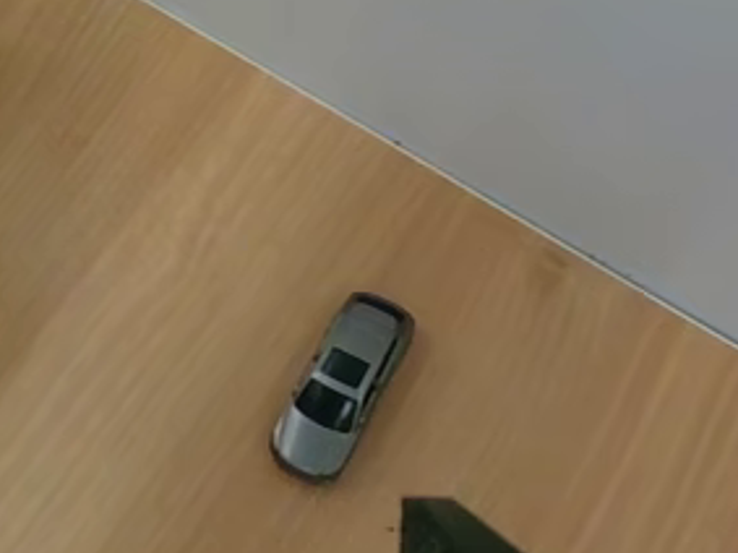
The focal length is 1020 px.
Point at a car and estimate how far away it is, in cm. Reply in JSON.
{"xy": [316, 434], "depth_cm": 32.8}
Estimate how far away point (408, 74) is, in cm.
34.1
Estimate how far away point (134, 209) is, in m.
0.380
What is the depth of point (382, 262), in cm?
36.8
